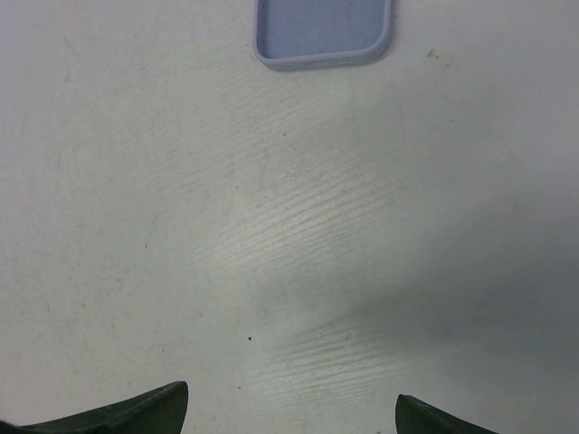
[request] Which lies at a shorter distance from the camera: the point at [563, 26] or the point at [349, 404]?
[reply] The point at [563, 26].
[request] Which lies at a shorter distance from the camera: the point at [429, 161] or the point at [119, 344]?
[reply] The point at [429, 161].
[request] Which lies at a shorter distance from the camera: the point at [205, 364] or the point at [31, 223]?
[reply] The point at [205, 364].
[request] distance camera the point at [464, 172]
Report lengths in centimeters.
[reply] 16.1 centimetres.
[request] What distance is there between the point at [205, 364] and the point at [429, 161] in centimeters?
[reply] 16.7 centimetres.
